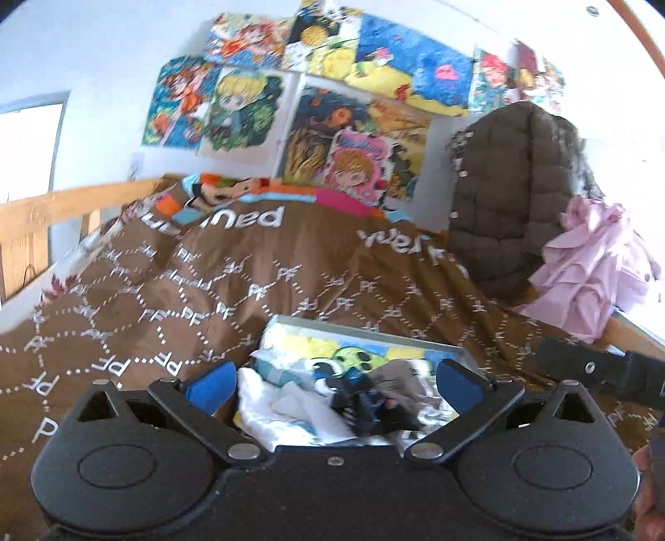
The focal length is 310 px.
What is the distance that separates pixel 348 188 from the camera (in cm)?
112.1

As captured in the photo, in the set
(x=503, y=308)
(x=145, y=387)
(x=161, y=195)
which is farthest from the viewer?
(x=161, y=195)

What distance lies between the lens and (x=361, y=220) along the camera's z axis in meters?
0.764

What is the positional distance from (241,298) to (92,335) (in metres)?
0.269

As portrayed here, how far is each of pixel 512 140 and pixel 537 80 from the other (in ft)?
2.552

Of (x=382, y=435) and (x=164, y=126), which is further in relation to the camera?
(x=164, y=126)

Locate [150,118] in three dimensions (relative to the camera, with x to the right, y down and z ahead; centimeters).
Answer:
(-71.1, -64.2, 90.3)

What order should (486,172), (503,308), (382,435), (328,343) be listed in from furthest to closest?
1. (486,172)
2. (503,308)
3. (328,343)
4. (382,435)

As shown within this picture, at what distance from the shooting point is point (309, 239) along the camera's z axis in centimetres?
66.2

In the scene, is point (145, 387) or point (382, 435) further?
point (382, 435)

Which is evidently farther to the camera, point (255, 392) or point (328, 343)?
point (328, 343)

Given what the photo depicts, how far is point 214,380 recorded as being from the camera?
11.6cm

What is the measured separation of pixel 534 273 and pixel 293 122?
93.2cm

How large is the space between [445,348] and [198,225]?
1.825 ft

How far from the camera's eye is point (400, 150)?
110.5cm

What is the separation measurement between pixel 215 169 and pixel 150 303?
0.828 metres

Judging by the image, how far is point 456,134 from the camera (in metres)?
0.958

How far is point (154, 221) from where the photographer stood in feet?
2.090

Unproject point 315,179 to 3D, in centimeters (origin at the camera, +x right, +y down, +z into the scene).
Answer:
(-7.7, -39.5, 109.2)

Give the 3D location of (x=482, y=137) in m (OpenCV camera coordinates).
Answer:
(0.470, -0.480, 0.838)

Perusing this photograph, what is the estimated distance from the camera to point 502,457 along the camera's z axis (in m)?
0.053

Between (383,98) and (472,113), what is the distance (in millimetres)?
400

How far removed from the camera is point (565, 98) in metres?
1.098
